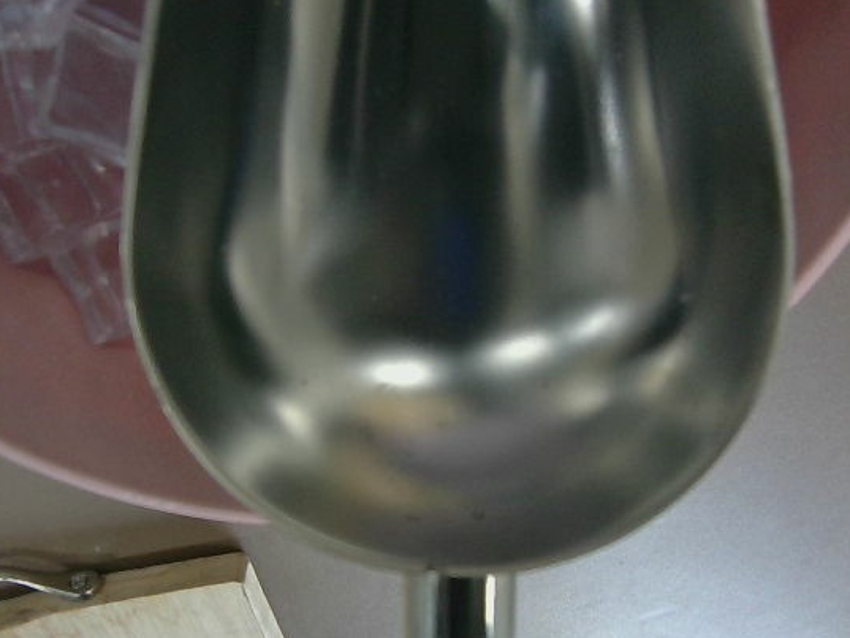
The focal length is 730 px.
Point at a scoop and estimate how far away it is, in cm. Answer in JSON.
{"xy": [456, 258], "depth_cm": 11.7}
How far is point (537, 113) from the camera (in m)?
0.120
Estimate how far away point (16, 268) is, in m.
0.165
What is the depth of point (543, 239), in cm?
11.8
